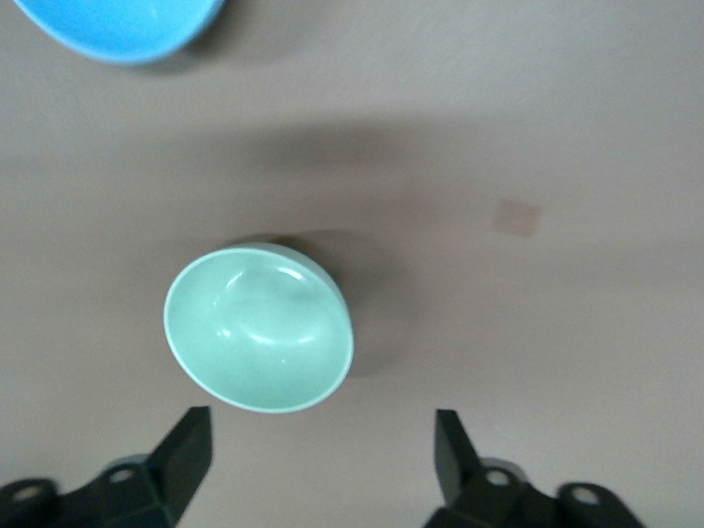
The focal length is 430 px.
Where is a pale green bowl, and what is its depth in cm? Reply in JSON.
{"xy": [257, 325], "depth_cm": 33.8}
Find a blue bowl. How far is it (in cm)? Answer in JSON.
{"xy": [123, 32], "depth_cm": 26.3}
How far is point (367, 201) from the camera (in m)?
0.307
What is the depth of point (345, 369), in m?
0.287
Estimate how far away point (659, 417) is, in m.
0.356
